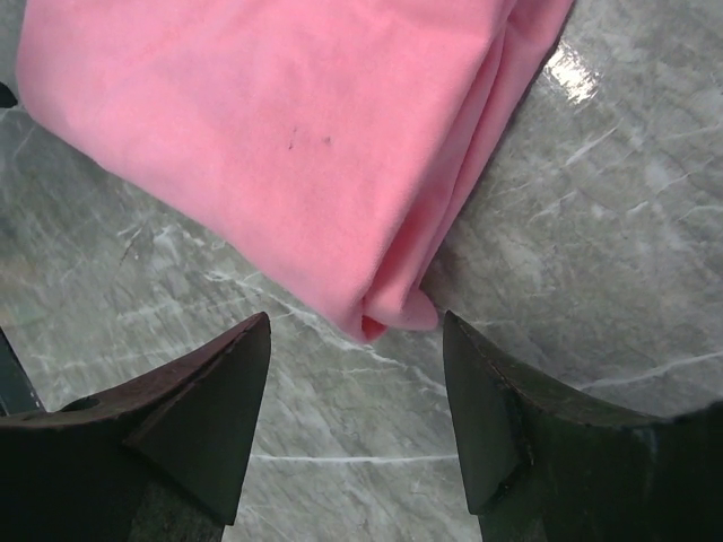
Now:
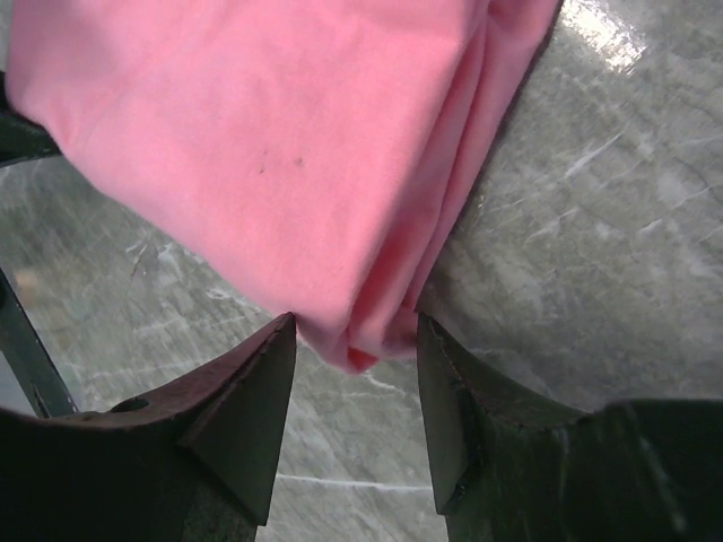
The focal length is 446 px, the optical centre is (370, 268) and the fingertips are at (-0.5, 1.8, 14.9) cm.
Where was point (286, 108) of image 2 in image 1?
[317, 91]
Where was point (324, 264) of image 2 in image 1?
[350, 233]
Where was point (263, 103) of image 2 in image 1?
[295, 85]
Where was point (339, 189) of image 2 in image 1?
[367, 165]
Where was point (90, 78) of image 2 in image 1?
[105, 54]
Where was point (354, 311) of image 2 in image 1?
[376, 276]
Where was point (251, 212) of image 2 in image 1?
[278, 185]
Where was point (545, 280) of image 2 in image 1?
[544, 256]
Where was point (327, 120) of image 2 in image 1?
[357, 103]
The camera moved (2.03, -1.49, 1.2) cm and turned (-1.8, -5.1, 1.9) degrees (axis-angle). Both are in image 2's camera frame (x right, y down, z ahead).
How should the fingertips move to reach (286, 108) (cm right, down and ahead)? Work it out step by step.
Match in image 1: (317, 91)
Lens distortion: small
Corrected for the turn = (317, 91) rotated by (1.8, 5.1, -1.9) degrees = (350, 77)
Shift in x = 350 - 286 = 64 px
Pixels from centre = 350 - 370 = -20 px
Depth = (focal length × move right - pixels from centre × move ahead) / shift = (446 × 2.03 - (-20) × 1.2) / 64 = (905.38 - (-24)) / 64 = 929.38 / 64 = 14.5 cm
Right of the camera = (x - centre x) × depth / focal length = (286 - 370) × 14.5 / 446 = -2.7 cm
Down from the camera = (y - centre y) × depth / focal length = (108 - 268) × 14.5 / 446 = -5.2 cm
From the fingertips = (right, down, depth) - fingertips = (-2.7, -5.2, 14.5) - (-0.5, 1.8, 14.9) = (-2.2, -7.0, -0.4) cm
Between the fingers? no
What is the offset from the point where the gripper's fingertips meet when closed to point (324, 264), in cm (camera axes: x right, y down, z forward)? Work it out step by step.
Match in image 1: (350, 233)
Lens distortion: small
Corrected for the turn = (350, 233) rotated by (1.8, 5.1, -1.9) degrees = (388, 219)
Shift in x = 388 - 324 = 64 px
Pixels from centre = 388 - 370 = 18 px
Depth = (focal length × move right - pixels from centre × move ahead) / shift = (446 × 2.03 - 18 × 1.2) / 64 = (905.38 - 21.6) / 64 = 883.78 / 64 = 13.8 cm
Right of the camera = (x - centre x) × depth / focal length = (324 - 370) × 13.8 / 446 = -1.4 cm
Down from the camera = (y - centre y) × depth / focal length = (264 - 268) × 13.8 / 446 = -0.1 cm
From the fingertips = (right, down, depth) - fingertips = (-1.4, -0.1, 13.8) - (-0.5, 1.8, 14.9) = (-0.9, -1.9, -1.1) cm
Between the fingers? no
